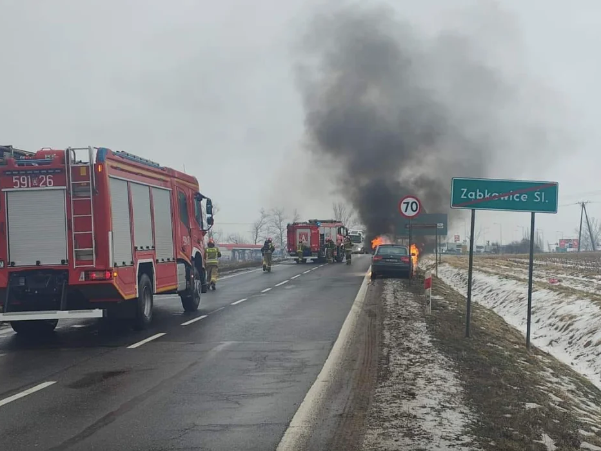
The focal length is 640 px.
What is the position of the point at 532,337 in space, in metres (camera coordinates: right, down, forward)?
(5.49, 2.64, 15.08)

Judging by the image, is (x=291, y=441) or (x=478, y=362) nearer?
(x=291, y=441)

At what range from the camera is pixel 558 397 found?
7162mm

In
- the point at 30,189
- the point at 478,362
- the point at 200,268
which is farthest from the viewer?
the point at 200,268

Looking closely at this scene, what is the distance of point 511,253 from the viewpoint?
79.6 meters

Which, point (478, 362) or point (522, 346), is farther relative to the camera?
point (522, 346)

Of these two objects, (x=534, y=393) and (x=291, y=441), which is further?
(x=534, y=393)

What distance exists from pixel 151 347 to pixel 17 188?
11.0 ft

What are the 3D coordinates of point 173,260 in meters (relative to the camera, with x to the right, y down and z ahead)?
(-2.59, 0.72, 13.01)

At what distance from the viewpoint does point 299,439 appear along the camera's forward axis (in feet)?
16.3

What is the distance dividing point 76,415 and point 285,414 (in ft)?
6.16

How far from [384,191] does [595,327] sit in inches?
1446

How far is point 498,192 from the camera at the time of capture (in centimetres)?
991

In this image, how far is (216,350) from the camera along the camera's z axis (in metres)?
9.29

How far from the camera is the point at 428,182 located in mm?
47995

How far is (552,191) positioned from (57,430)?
776 cm

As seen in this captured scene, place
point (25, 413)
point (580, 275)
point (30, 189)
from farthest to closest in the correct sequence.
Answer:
point (580, 275)
point (30, 189)
point (25, 413)

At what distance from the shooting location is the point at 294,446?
15.7 ft

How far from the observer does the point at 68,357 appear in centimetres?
888

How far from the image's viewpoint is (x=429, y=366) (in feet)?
25.4

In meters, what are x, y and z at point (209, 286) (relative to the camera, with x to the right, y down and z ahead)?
(-2.99, 2.00, 21.05)

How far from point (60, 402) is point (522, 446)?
427 cm

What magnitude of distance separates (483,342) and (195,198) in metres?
7.64
